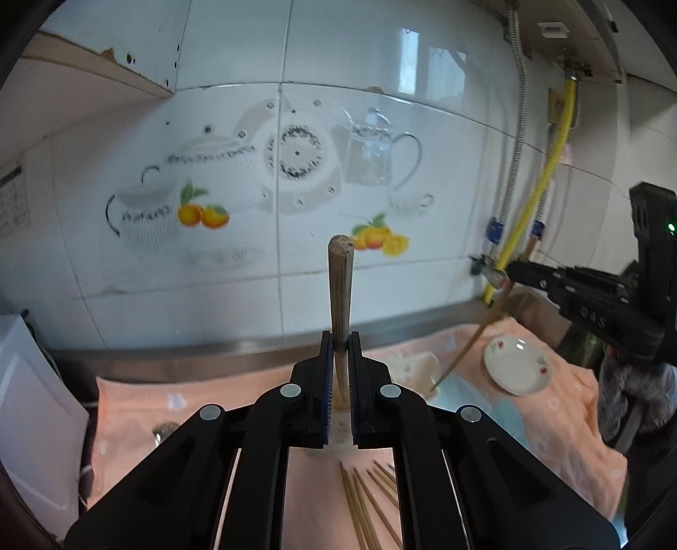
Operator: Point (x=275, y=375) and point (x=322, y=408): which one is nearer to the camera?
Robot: Point (x=322, y=408)
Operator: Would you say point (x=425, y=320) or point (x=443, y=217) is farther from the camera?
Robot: Point (x=425, y=320)
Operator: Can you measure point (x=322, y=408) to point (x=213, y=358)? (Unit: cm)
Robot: Roughly 35.1 centimeters
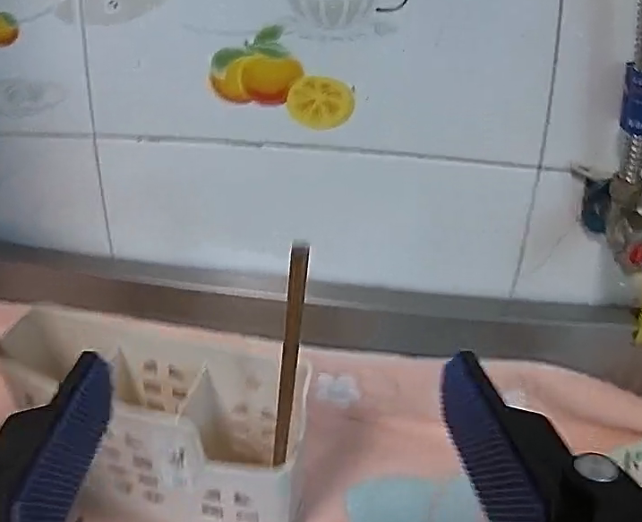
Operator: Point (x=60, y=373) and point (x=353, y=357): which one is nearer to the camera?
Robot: Point (x=60, y=373)
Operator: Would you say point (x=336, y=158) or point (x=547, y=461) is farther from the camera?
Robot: Point (x=336, y=158)
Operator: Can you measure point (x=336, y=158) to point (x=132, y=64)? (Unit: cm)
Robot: Roughly 16.2 centimeters
